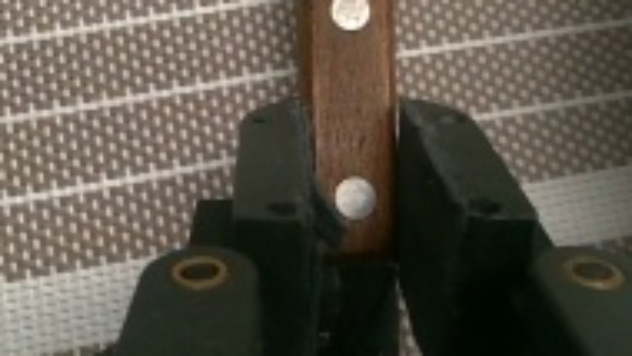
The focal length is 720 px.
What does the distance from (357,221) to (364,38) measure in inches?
0.97

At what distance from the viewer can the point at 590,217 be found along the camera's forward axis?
0.392ft

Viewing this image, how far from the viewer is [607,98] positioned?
124 mm

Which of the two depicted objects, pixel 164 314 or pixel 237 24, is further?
pixel 237 24

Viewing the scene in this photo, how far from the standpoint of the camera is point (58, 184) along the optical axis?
0.110m

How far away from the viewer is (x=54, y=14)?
11.4cm

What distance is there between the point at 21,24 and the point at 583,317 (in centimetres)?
9.3

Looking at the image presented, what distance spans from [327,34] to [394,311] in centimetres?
3.8

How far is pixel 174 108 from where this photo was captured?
0.374 ft

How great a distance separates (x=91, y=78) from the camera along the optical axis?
0.113 meters

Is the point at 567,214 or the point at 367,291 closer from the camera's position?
the point at 367,291

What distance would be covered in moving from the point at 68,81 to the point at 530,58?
0.251 ft

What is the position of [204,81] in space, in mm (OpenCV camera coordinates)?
(-18, -16, 116)

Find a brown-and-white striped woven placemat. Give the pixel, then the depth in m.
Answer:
(24, 24), 0.114 m

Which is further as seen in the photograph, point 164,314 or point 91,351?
point 91,351

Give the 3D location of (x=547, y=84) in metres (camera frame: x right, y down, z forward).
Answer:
(0.039, -0.016, 0.123)

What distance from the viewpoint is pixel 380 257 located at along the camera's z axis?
0.095 metres

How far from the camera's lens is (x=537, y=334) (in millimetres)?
71
